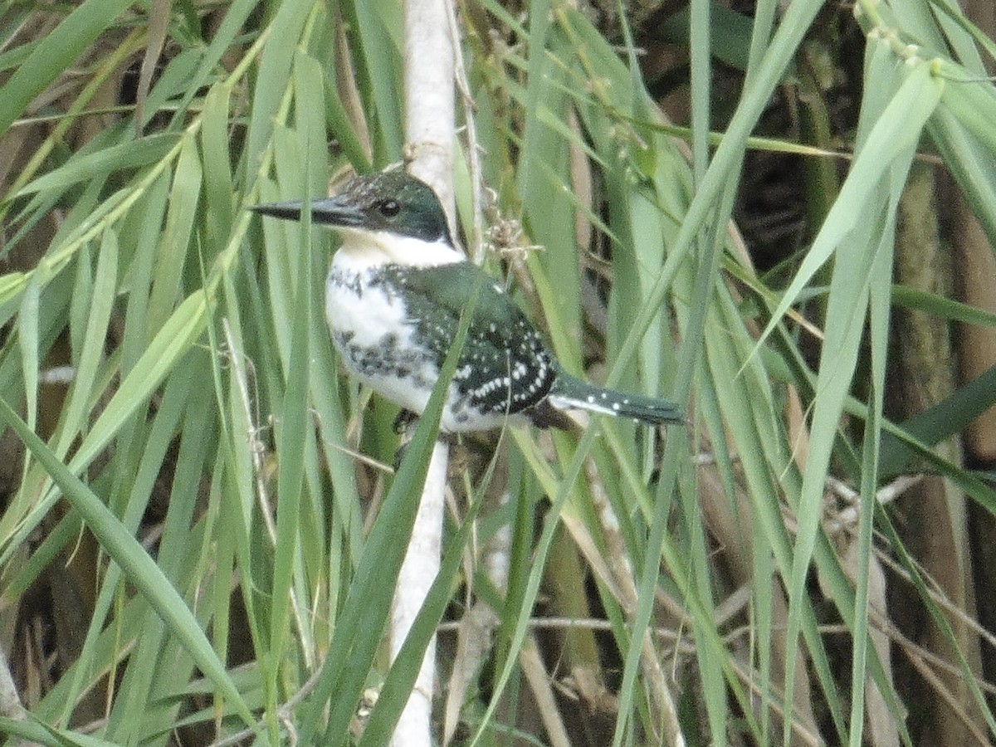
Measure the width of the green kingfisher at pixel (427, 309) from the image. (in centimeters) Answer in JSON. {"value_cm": 6.0}
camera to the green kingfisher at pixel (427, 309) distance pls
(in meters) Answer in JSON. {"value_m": 0.864}
